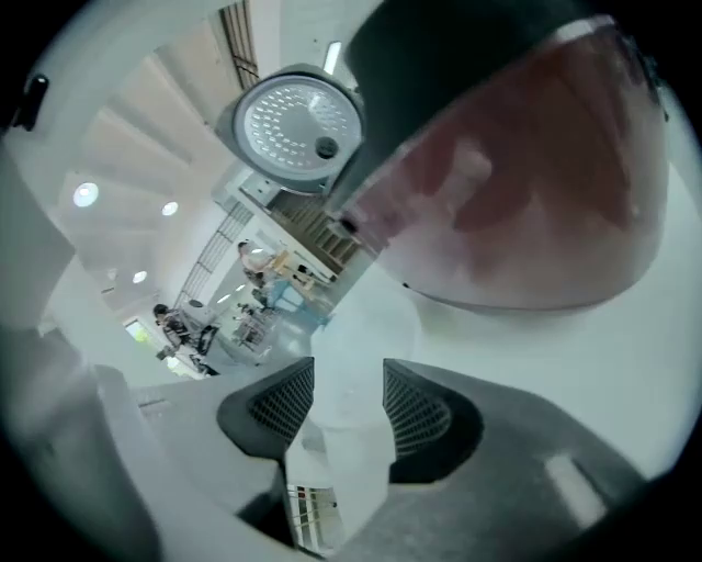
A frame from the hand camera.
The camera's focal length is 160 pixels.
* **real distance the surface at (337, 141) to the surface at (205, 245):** 634.4 centimetres
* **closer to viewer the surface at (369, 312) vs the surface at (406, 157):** the surface at (406, 157)
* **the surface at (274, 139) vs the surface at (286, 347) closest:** the surface at (274, 139)
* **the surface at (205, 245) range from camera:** 444.9 centimetres
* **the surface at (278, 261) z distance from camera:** 224.0 centimetres
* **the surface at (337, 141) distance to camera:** 26.8 centimetres
